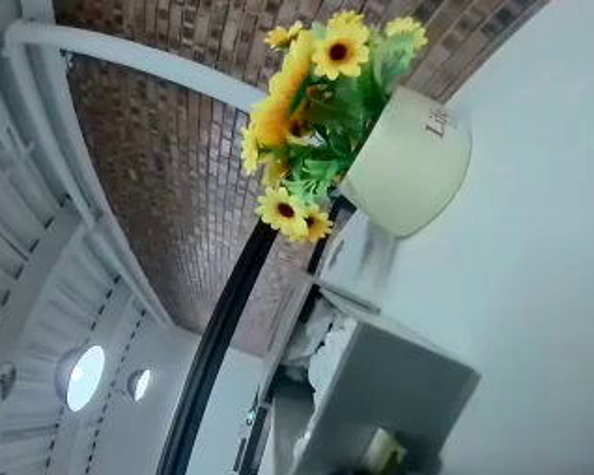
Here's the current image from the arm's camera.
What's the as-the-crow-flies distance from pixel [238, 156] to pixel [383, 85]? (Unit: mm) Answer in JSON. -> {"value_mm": 1351}
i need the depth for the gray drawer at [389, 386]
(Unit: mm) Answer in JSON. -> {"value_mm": 93}
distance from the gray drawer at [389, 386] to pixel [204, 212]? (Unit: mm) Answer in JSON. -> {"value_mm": 1986}
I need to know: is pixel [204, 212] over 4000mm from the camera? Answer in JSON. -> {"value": false}
